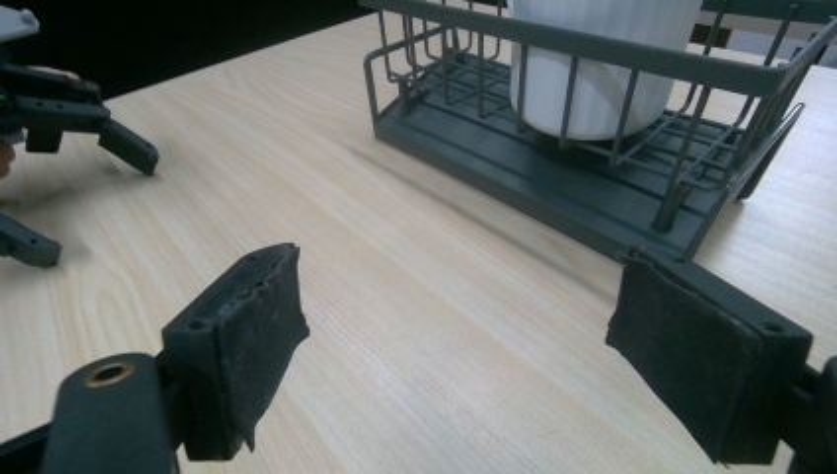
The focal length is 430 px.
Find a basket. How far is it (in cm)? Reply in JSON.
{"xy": [628, 192], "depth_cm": 22.5}
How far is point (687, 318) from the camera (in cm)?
7.5
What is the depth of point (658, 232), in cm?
20.9
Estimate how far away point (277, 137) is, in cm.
34.6
